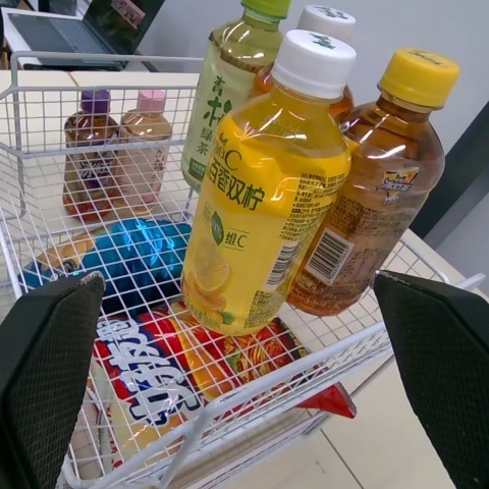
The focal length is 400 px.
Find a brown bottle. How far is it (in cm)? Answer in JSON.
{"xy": [382, 194], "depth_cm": 21.1}
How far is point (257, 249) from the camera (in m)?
0.181
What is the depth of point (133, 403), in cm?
23.8
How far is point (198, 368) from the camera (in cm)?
25.3
